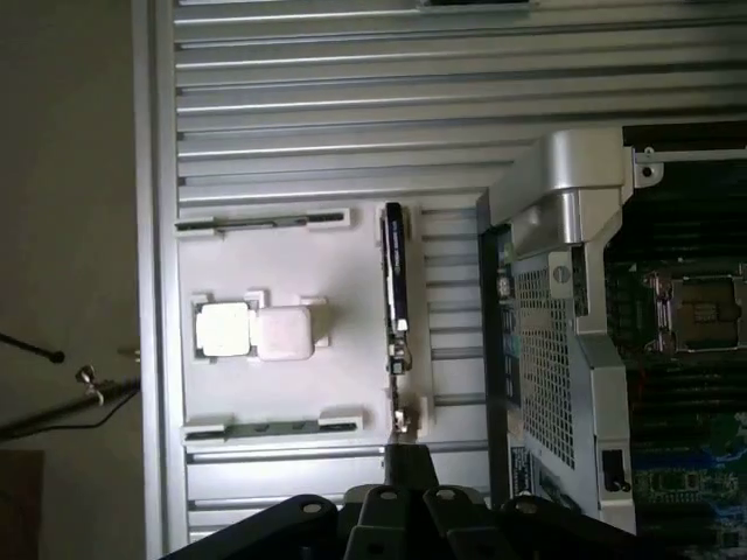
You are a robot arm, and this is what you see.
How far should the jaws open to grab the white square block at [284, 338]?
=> The white square block at [284, 338] measures 1.1 inches across.
